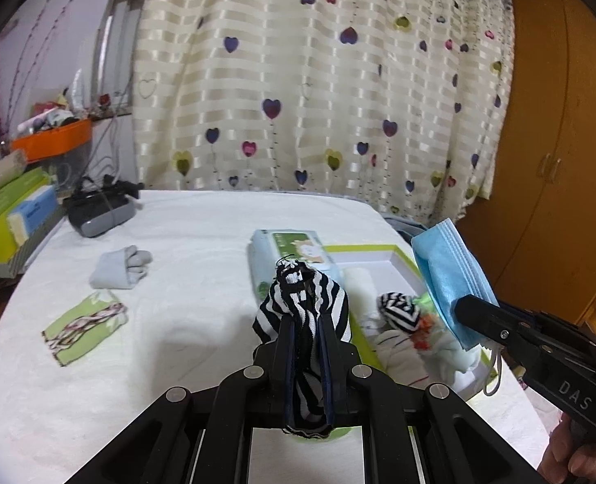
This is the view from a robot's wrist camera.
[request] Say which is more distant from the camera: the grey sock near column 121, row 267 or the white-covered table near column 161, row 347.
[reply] the grey sock
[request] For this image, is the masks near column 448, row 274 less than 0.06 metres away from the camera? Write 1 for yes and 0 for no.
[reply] 0
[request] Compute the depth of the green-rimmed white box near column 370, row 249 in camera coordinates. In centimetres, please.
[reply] 41 centimetres
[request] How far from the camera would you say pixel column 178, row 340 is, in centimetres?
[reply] 24 centimetres
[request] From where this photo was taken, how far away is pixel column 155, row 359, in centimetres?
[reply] 21 centimetres
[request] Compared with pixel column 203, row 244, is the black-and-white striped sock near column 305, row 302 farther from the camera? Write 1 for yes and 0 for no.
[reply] 0
